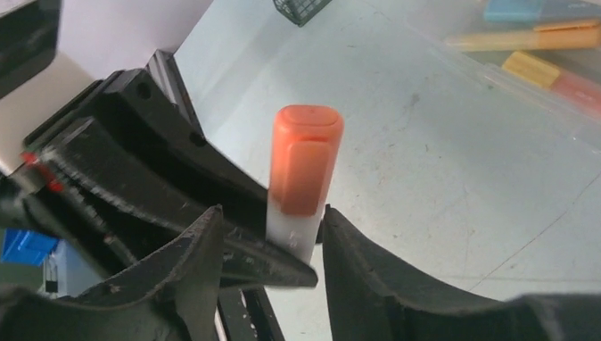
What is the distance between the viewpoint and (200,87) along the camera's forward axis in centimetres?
68.4

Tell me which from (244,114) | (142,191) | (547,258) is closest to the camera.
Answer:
(142,191)

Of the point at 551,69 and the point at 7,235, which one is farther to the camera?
the point at 7,235

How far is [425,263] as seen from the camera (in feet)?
1.141

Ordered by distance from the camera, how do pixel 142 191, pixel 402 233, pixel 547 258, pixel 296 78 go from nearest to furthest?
1. pixel 142 191
2. pixel 547 258
3. pixel 402 233
4. pixel 296 78

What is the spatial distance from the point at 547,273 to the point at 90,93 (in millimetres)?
321

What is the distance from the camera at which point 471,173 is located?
34.5cm

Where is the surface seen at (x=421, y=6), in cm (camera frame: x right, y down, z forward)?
(13.2, -18.0, 42.9)

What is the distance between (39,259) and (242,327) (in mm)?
726

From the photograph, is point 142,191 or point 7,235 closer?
point 142,191

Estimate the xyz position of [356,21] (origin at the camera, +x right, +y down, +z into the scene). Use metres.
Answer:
(0.069, -0.186, 0.485)

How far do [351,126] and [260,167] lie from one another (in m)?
0.144

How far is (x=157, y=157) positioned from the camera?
0.575ft

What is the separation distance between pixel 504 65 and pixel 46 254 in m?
1.021

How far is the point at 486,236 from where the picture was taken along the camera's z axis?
323 millimetres

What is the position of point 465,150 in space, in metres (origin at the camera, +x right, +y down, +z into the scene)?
(0.148, -0.018, 0.354)

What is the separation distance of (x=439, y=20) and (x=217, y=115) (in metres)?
0.360

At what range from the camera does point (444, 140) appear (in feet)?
1.211

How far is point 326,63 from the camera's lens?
1.627 feet

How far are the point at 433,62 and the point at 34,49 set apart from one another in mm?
358

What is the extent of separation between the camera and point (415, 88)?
1.326 ft

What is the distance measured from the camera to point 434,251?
34.6 cm
